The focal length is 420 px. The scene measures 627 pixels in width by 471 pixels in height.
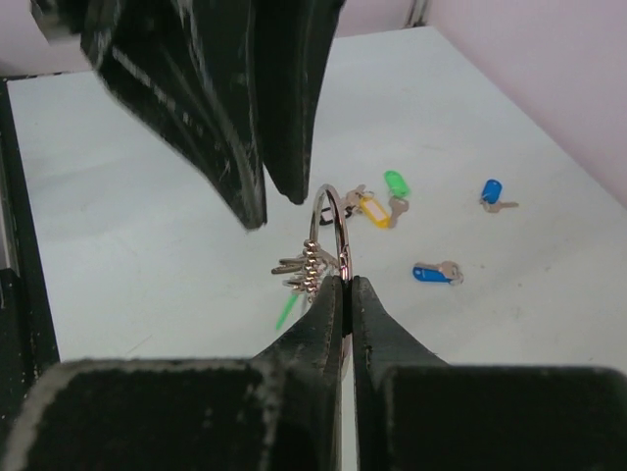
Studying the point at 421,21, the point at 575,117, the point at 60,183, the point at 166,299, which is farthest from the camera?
the point at 421,21

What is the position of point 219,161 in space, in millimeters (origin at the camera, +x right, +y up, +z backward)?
(-33, 27, -155)

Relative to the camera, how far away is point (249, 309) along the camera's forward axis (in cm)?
42.3

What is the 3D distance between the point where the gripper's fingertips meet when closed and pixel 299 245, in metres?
0.33

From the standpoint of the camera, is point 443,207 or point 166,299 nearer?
point 166,299

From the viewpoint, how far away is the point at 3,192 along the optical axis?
1.541 ft

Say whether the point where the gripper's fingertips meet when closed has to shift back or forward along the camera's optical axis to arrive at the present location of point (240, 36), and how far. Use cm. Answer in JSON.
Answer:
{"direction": "back", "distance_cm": 3.1}

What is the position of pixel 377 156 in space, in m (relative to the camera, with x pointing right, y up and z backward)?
(0.089, 0.108, -0.571)

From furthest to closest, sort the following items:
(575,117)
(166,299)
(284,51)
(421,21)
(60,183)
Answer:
1. (421,21)
2. (575,117)
3. (60,183)
4. (166,299)
5. (284,51)

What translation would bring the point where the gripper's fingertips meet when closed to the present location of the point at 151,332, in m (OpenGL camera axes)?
(-0.161, -0.071, -0.252)

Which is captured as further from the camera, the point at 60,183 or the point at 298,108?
the point at 60,183

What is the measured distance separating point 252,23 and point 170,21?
1.21 inches

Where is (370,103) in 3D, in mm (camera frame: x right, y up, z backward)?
(88, 201, -637)

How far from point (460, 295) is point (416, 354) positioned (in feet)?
1.32

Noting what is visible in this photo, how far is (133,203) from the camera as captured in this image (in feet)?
1.59

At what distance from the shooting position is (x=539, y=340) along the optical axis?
1.411 ft

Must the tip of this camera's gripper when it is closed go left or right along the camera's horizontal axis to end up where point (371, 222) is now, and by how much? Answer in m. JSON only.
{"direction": "right", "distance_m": 0.058}

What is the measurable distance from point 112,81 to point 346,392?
136 mm

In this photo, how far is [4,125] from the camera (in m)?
0.54

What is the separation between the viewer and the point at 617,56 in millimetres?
523

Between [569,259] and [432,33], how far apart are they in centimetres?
51.2

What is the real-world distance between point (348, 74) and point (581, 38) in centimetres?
34.2

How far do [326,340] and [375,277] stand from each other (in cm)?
37.6

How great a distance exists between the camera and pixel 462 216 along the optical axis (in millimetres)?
522

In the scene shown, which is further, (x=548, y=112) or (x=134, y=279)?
(x=548, y=112)

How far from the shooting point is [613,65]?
53.1cm

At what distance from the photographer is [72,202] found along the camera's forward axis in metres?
0.48
